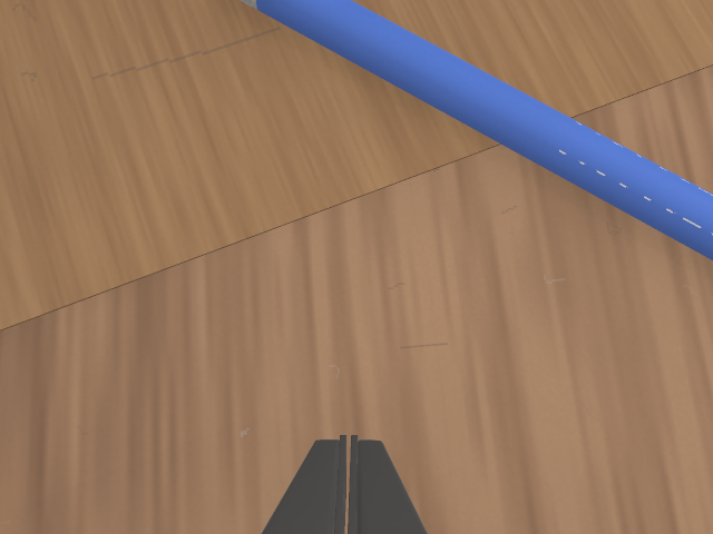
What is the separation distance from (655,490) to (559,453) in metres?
0.02

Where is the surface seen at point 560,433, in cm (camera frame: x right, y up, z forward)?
(3.6, -2.9, 12.0)

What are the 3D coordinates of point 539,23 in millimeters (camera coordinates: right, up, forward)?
(38, 51, 143)

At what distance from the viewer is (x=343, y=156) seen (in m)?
0.13

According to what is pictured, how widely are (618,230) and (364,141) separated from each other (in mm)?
52

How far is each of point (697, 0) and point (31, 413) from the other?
0.508ft

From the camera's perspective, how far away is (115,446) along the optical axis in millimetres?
120

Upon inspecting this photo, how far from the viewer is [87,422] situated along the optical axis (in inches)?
4.76

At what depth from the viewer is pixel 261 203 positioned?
132mm

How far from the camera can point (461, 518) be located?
117mm

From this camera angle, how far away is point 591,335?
12.5 centimetres

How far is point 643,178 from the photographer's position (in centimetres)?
12.2

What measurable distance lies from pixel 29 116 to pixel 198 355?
6.0 centimetres

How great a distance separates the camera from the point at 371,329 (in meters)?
0.12
